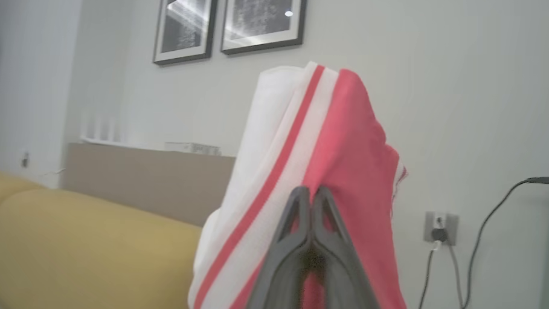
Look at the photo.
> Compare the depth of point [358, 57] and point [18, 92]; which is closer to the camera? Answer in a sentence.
Looking at point [358, 57] and point [18, 92], what sits nearer the lens is point [358, 57].
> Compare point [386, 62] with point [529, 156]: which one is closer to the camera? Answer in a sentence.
Comparing how far point [386, 62] and point [529, 156] are from the camera, the nearer is point [529, 156].
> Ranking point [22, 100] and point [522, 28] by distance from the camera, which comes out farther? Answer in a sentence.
In this photo, of point [22, 100] and point [522, 28], the more distant one is point [22, 100].
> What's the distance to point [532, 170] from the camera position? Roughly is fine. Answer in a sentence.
Point [532, 170] sits 0.72 m from the camera.
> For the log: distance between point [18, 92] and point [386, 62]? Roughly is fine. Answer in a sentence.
distance from point [18, 92] to point [386, 62] is roughly 2.34 m
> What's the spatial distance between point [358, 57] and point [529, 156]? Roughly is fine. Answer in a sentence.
The direct distance between point [358, 57] and point [529, 156] works out to 0.63 m.
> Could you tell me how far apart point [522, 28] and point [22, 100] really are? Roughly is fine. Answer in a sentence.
As the crow flies, point [522, 28] to point [22, 100] is 2.64 m.
